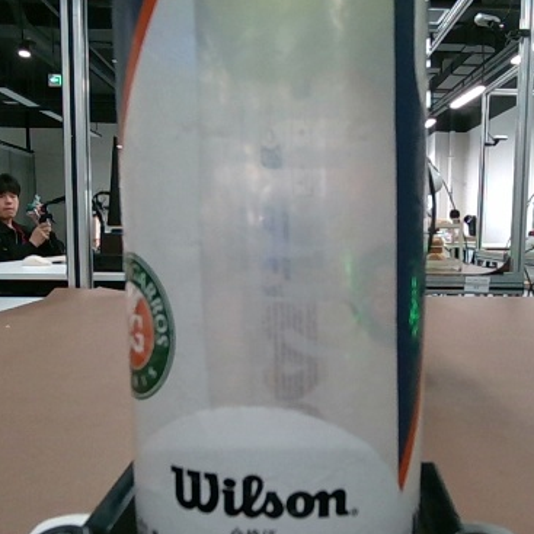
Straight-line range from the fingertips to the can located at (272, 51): 12.4 cm.
